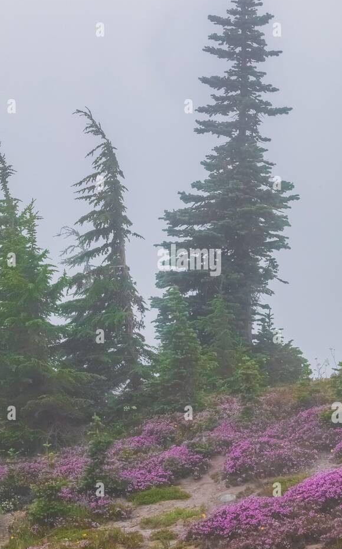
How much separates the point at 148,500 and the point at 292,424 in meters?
5.61

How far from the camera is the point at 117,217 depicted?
30.4 metres

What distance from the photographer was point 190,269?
3647 centimetres

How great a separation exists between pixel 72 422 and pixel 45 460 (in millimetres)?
3805

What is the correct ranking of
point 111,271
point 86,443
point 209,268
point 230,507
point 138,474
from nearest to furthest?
1. point 230,507
2. point 138,474
3. point 86,443
4. point 111,271
5. point 209,268

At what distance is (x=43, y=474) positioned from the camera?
21090 mm

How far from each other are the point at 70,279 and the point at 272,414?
10.1m

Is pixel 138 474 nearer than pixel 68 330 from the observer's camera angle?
Yes

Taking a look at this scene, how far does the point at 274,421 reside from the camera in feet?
76.6

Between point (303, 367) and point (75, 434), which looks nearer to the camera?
point (75, 434)

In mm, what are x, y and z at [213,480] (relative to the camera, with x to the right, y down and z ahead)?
(1200, 5776, 20138)

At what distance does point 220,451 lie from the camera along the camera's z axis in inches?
861

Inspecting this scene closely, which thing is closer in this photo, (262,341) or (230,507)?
(230,507)

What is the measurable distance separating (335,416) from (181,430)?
17.3ft

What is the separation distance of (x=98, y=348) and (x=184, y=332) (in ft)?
19.1

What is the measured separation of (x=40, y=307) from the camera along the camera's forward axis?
1064 inches

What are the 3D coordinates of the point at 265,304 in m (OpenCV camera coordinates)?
(4.91, 1.56, 37.30)

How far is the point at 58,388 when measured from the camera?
26.2m

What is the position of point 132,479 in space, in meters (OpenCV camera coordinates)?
(-1.09, 5.80, 20.32)

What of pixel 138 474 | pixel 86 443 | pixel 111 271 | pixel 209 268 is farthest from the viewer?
pixel 209 268

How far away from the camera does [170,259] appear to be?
3735 cm

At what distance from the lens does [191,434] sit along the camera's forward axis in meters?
23.5

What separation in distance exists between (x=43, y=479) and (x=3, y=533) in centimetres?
210
